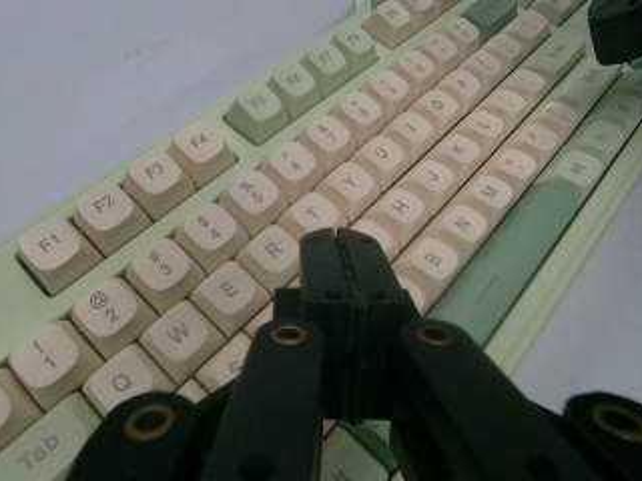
Input: Tell me the distance from the camera to pixel 572,295.
Output: roughly 0.174 meters
Input: Tell me if pixel 634,171 is beyond 0.1 meters from the camera. Reply YES or NO.
Output: YES
Input: Is pixel 586,307 nearer than 0.1 meters to the camera or not? Reply YES or NO.
Output: NO
Input: Give the depth of pixel 261,305 relative to the camera.
Output: roughly 0.130 meters
